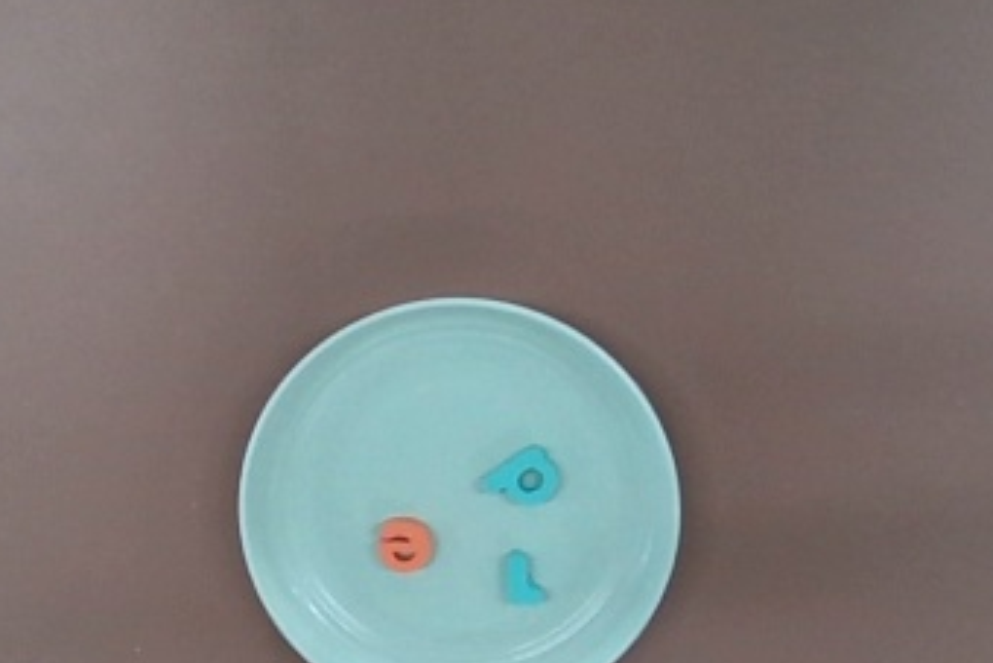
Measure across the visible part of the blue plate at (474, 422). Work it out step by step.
Physical span: about 20.1 cm
Edges: (240, 509), (679, 509)
Span in the image = 679 - 240 = 439 px
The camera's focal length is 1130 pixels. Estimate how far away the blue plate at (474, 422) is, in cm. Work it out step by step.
Distance = focal length * physical span / span in the image = 1130 * 20.1 / 439 = 51.7 cm
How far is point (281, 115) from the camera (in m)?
0.499
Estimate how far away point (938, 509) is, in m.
0.523
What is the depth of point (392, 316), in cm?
49.4
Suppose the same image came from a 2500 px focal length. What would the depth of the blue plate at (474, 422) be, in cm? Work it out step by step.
Distance = focal length * physical span / span in the image = 2500 * 20.1 / 439 = 114.5 cm
